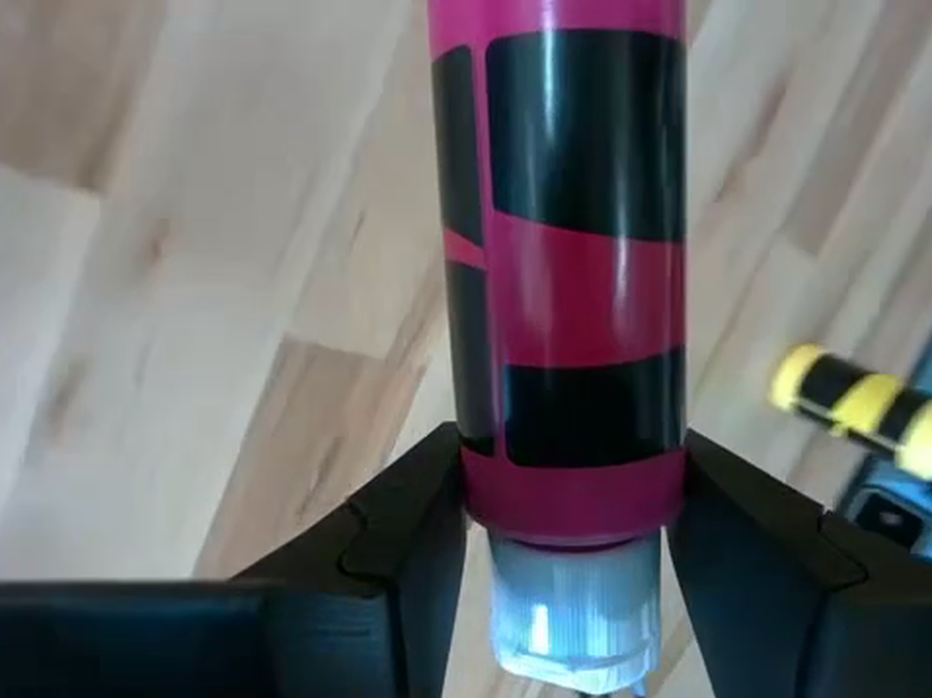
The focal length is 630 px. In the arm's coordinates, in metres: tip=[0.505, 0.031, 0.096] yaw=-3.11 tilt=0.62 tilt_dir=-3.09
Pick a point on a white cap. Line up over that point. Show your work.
White cap: pixel (576, 597)
Where the gripper would land: (376, 349)
Gap right in the image ≈ -0.016 m (measured in the arm's xy plane; from this camera angle, the point appears right of the landing spot)
Gap up in the image ≈ -0.005 m
Image right, in the arm's axes = (cos(yaw), sin(yaw)) = (cos(-3.11), sin(-3.11)) = (-1.000, -0.032)
Image up, in the arm's axes = (-sin(yaw), cos(yaw)) = (0.032, -1.000)
Move = gap right × image right + gap up × image up = -0.016 × (-1.000, -0.032) + (-0.005) × (0.032, -1.000) = (0.016, 0.006) m
New position = tip + move = (0.505, 0.031) + (0.016, 0.006) = (0.521, 0.037) m
Length of the move = √(0.016² + 0.006²) = 0.017 m
Lined up already (within 0.02 m)? 0.017 < 0.02, so yes
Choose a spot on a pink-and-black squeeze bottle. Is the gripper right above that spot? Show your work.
Pink-and-black squeeze bottle: pixel (554, 69)
Where the gripper would land: (376, 349)
Gap right in the image ≈ -0.014 m (measured in the arm's xy plane; from this camera angle, the point appears right of the landing spot)
Gap up in the image ≈ 0.061 m
Image right, in the arm's axes = (cos(yaw), sin(yaw)) = (cos(-3.11), sin(-3.11)) = (-1.000, -0.032)
Image up, in the arm's axes = (-sin(yaw), cos(yaw)) = (0.032, -1.000)
Move = gap right × image right + gap up × image up = -0.014 × (-1.000, -0.032) + 0.061 × (0.032, -1.000) = (0.016, -0.061) m
New position = tip + move = (0.505, 0.031) + (0.016, -0.061) = (0.521, -0.030) m
Length of the move = √(0.016² + (-0.061)²) = 0.063 m
Lined up (within 0.02 m)? 0.063 ≥ 0.02, so no
